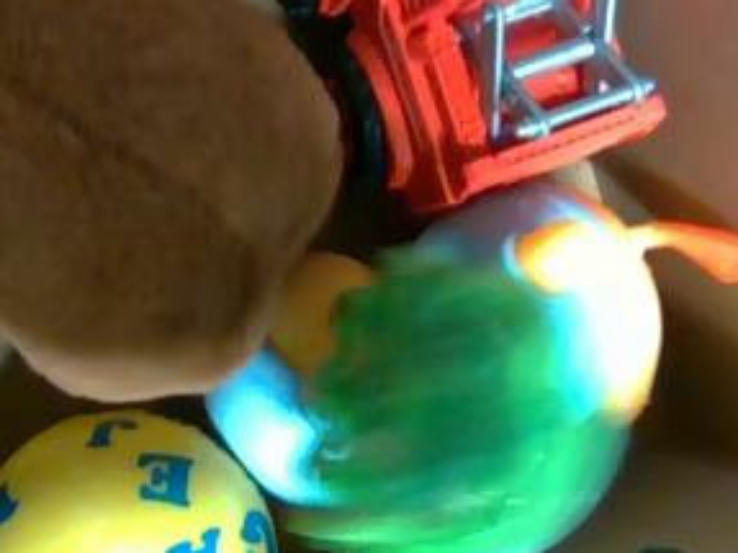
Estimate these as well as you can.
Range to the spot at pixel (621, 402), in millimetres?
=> ~171 millimetres.
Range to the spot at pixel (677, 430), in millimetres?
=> ~232 millimetres.
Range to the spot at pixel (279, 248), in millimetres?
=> ~140 millimetres.
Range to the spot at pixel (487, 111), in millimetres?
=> ~164 millimetres.
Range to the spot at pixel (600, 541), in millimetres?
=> ~190 millimetres.
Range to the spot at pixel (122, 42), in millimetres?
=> ~123 millimetres.
